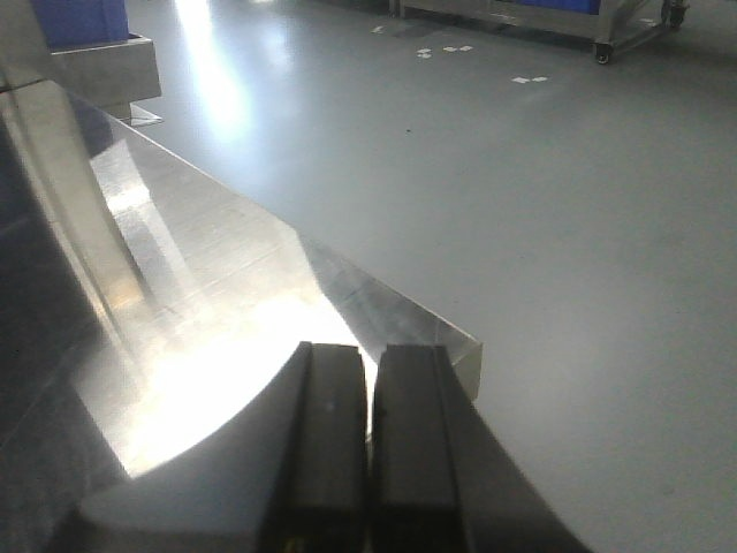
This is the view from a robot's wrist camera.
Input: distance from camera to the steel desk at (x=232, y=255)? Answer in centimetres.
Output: ~36.5 centimetres
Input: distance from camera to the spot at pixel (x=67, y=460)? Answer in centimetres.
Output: ~25.3 centimetres
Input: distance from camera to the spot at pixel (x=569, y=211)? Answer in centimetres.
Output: ~168.6 centimetres
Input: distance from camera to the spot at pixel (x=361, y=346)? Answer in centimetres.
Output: ~29.6 centimetres
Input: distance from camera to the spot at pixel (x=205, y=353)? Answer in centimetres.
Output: ~29.9 centimetres
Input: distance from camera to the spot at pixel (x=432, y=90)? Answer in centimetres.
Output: ~249.3 centimetres
